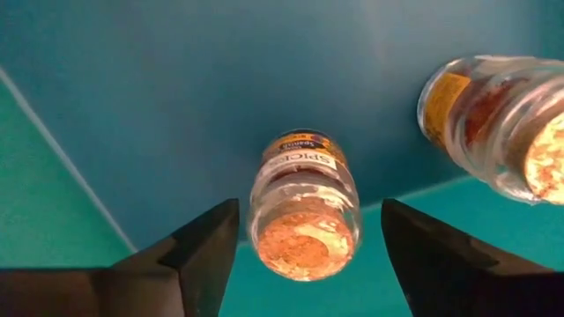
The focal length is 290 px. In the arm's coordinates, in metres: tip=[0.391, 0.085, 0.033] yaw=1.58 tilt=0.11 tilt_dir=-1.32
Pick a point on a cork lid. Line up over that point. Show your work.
Cork lid: pixel (306, 245)
Where the gripper would land: (311, 208)
Error right in the picture: about -0.002 m
Error up in the picture: about 0.002 m
Picture right, in the arm's axes = (cos(yaw), sin(yaw)) = (cos(1.58), sin(1.58)) = (-0.009, 1.000)
Picture up, in the arm's axes = (-sin(yaw), cos(yaw)) = (-1.000, -0.009)
Move = error right * picture right + error up * picture up = -0.002 * (-0.009, 1.000) + 0.002 * (-1.000, -0.009) = (-0.002, -0.002) m
New position = tip + move = (0.391, 0.085) + (-0.002, -0.002) = (0.389, 0.083) m
Distance to move = sqrt((-0.002)^2 + (-0.002)^2) = 0.003 m
Lined up before moving (within 0.02 m)? 0.003 < 0.02, so yes
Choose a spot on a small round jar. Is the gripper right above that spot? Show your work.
Small round jar: pixel (304, 224)
Where the gripper would land: (311, 208)
Error right in the picture: about -0.002 m
Error up in the picture: about 0.009 m, after correcting for the viewing angle (in raw pixels, the point is below the landing spot)
Picture right, in the arm's axes = (cos(yaw), sin(yaw)) = (cos(1.58), sin(1.58)) = (-0.009, 1.000)
Picture up, in the arm's axes = (-sin(yaw), cos(yaw)) = (-1.000, -0.009)
Move = error right * picture right + error up * picture up = -0.002 * (-0.009, 1.000) + 0.009 * (-1.000, -0.009) = (-0.009, -0.002) m
New position = tip + move = (0.391, 0.085) + (-0.009, -0.002) = (0.382, 0.083) m
Distance to move = sqrt((-0.009)^2 + (-0.002)^2) = 0.009 m
Lined up (within 0.02 m)? 0.009 < 0.02, so yes
